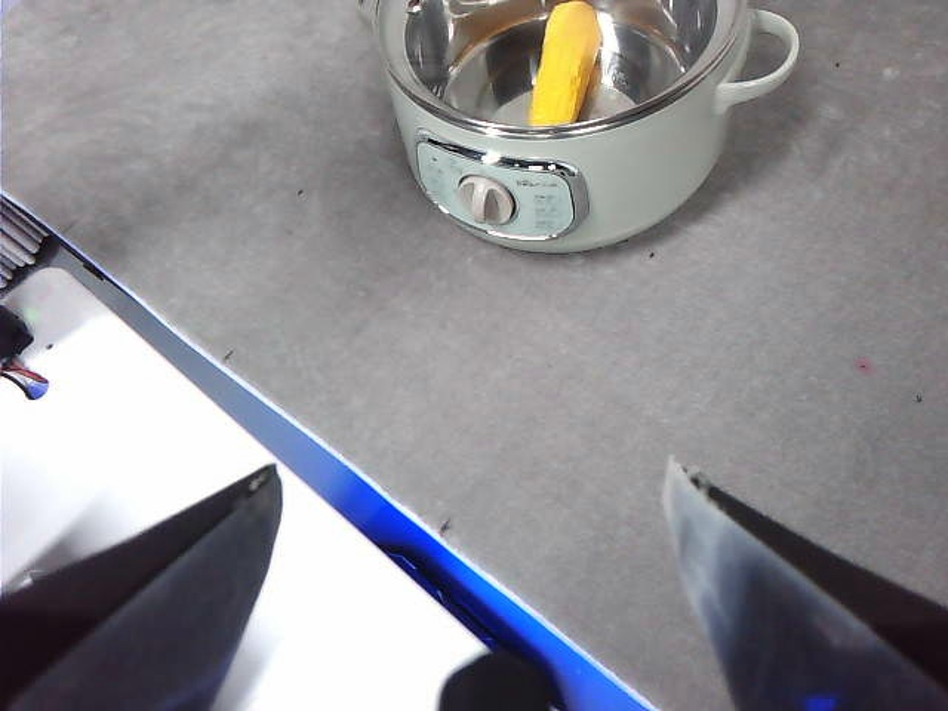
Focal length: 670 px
End effector frame, image vertical: up or down toward the pot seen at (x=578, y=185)? Use a full sentence. It has to go up to point at the pot.
Tell the distance of the fingers tips to the yellow corn. Tell me briefly. Close to 0.444 metres.
Tell me the sideways offset of the pot relative to the end effector. Tell me briefly. That's 0.057 metres to the right.
